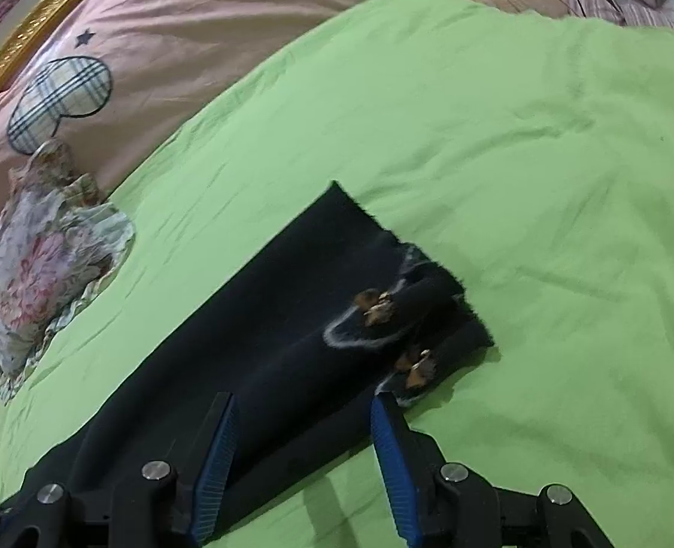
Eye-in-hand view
The distance between the lens and the pink duvet near (200, 19) is forty-six centimetres.
The distance between the lens and pixel (248, 432) is fourteen centimetres.
Pixel (203, 382) and pixel (67, 285) differ in depth, and the closer of them is pixel (203, 382).
The depth of pixel (471, 22) is thirty-six centimetres.
Measured from the camera, the floral cushion near (38, 265) is forty-three centimetres away.
Of pixel (137, 75) and pixel (544, 187), the shallower in depth is pixel (544, 187).
The depth of pixel (185, 73) is forty-nine centimetres.
